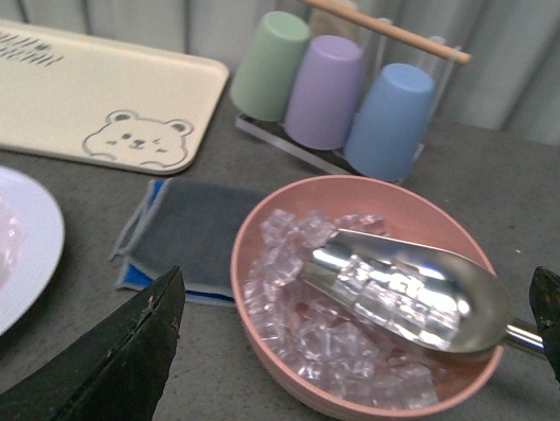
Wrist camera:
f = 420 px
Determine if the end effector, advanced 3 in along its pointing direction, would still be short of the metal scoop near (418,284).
Yes
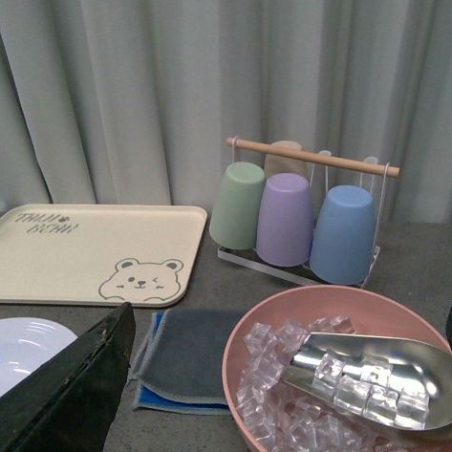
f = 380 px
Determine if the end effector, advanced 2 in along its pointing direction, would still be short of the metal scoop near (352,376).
Yes
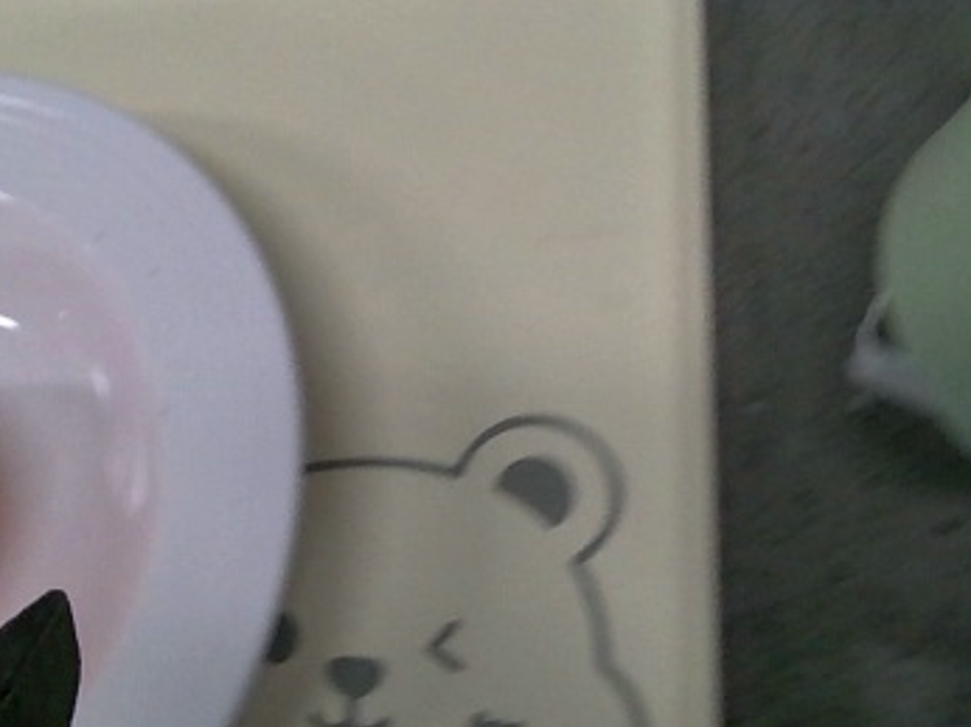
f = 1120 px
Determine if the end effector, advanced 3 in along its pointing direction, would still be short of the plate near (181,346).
Yes
